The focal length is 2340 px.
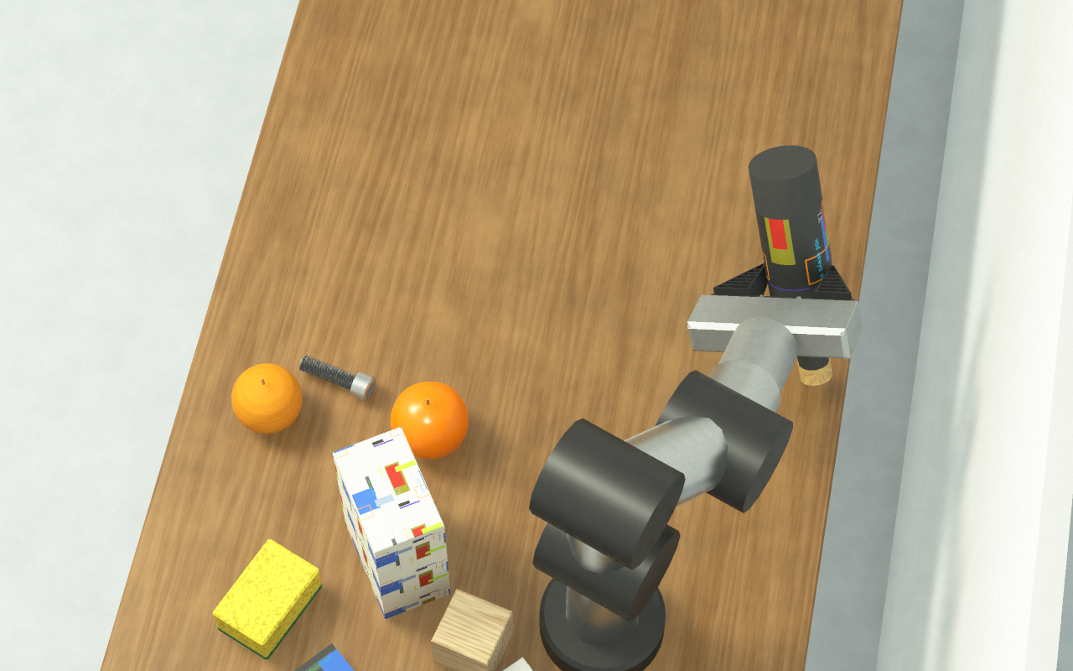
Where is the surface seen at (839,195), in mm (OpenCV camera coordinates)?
(298, -137, 2301)

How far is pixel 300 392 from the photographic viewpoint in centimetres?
215.7

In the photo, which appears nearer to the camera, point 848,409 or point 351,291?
point 351,291

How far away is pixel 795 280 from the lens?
208.5 centimetres

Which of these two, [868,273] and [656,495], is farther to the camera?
[868,273]

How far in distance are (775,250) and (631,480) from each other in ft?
1.213

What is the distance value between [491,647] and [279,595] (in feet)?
0.641

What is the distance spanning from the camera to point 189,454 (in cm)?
216.9

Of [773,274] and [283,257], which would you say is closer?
[773,274]

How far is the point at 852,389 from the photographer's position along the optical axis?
9.696 ft

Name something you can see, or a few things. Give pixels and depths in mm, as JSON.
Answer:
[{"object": "box", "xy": [393, 522], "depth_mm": 1970}, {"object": "block", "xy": [472, 634], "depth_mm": 2028}]

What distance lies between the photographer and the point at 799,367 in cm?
216.6

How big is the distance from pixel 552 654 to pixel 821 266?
418 mm

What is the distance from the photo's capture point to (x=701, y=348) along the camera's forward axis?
81.20 inches

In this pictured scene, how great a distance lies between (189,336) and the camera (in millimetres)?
2993

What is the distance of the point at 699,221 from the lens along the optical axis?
2.287 meters

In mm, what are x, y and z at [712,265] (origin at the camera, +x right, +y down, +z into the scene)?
(171, -68, 2263)

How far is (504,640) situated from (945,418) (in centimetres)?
60.7
